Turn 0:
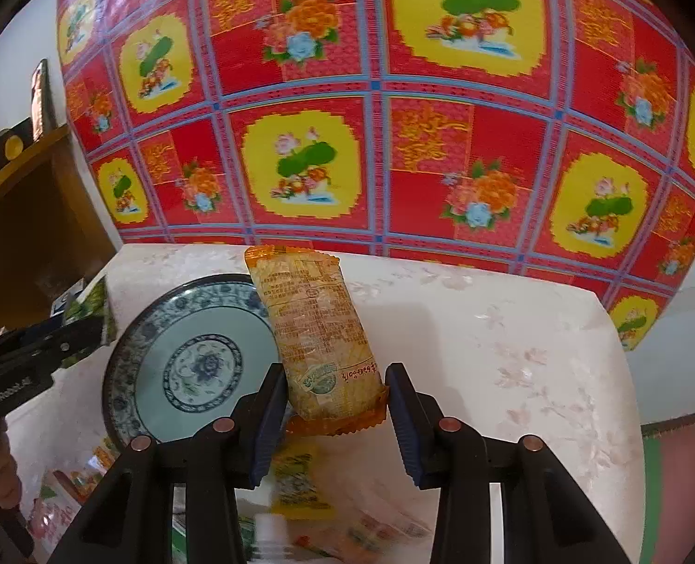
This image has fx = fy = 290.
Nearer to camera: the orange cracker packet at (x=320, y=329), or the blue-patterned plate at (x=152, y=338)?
orange cracker packet
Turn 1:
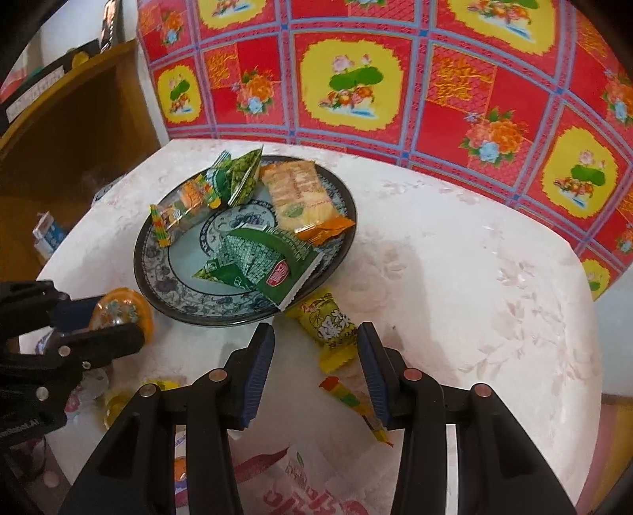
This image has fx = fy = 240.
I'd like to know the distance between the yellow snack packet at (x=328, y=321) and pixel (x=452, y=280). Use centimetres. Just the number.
9.5
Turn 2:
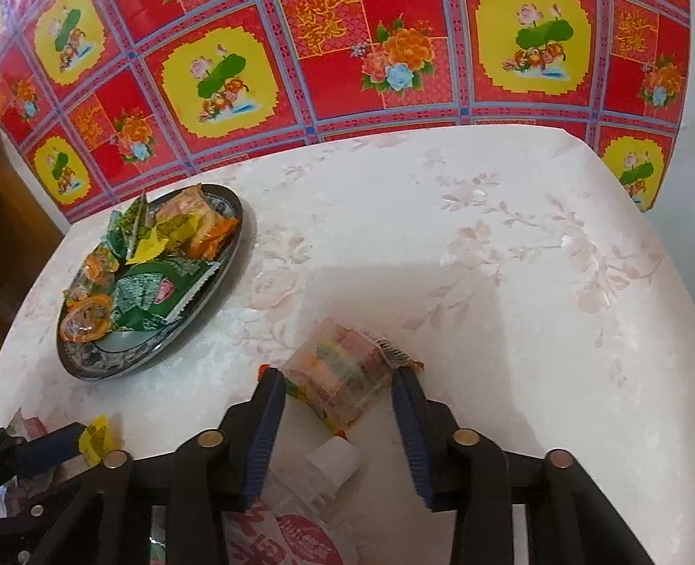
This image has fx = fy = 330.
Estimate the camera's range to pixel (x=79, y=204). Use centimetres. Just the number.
35.9
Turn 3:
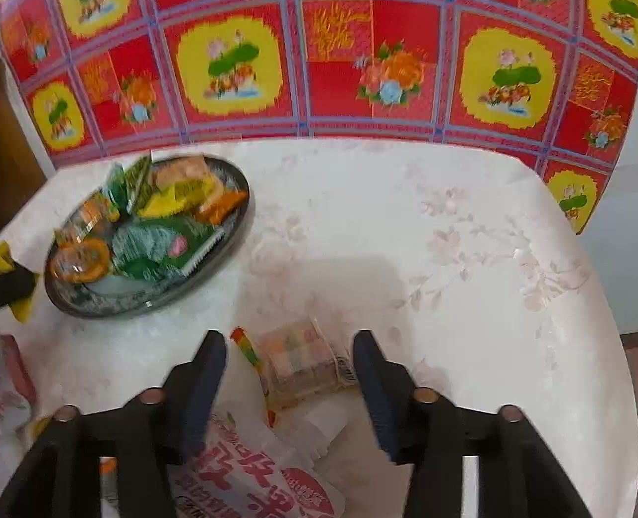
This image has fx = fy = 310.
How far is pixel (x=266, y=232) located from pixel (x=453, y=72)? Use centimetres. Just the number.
24.1
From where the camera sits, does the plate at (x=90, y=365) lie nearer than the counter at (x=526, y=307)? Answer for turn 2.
nope
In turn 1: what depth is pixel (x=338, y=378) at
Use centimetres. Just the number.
11.8
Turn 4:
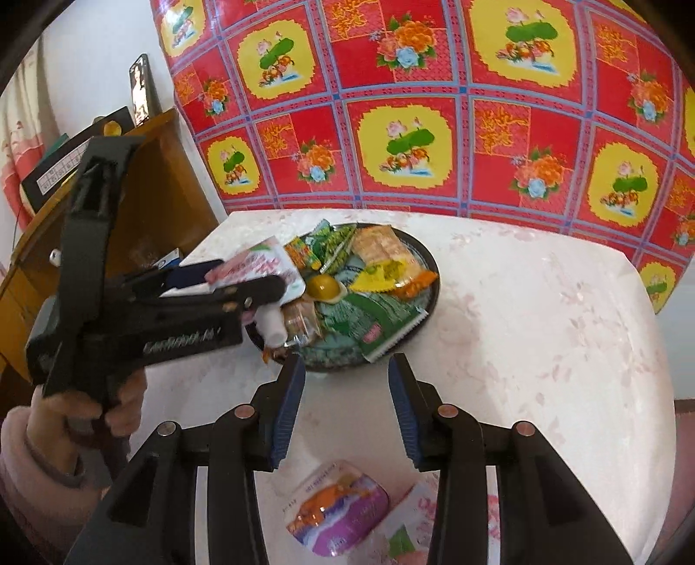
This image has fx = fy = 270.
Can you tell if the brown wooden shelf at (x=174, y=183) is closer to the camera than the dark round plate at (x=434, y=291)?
nope
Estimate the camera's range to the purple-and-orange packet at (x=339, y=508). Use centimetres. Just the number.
11.1
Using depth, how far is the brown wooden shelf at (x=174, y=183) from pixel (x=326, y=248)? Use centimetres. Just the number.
40.9
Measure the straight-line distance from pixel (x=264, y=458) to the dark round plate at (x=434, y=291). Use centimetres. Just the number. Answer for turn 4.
17.5
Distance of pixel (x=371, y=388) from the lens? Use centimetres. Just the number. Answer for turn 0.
10.7
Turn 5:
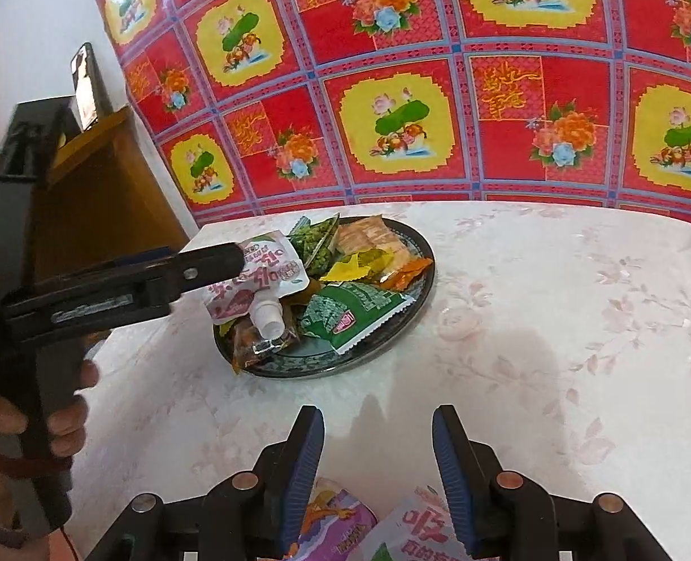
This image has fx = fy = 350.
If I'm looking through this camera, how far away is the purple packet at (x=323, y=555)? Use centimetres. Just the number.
11.4
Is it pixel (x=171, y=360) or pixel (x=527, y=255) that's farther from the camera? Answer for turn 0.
pixel (x=527, y=255)
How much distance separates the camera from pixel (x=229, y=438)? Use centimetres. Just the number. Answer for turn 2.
7.5
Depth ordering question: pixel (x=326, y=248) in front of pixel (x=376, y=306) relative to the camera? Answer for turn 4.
nope
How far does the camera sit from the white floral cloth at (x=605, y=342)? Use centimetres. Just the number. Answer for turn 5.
16.1
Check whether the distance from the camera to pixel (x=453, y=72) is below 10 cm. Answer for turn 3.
nope
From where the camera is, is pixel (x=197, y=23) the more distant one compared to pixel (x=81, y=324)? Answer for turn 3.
yep
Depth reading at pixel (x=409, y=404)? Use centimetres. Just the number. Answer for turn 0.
8.5
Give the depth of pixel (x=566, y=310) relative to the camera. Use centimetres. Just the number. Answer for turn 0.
19.6
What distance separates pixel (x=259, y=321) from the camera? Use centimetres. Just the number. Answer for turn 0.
21.2
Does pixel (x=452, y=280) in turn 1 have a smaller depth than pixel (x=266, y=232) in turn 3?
yep
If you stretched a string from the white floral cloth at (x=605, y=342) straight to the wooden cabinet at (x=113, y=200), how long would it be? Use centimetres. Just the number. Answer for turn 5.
69.9
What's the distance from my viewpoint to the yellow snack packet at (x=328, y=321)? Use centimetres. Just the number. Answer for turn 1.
12.1
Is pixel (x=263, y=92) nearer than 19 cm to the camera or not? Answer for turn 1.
nope
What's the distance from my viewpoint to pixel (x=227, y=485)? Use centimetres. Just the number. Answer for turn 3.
6.7
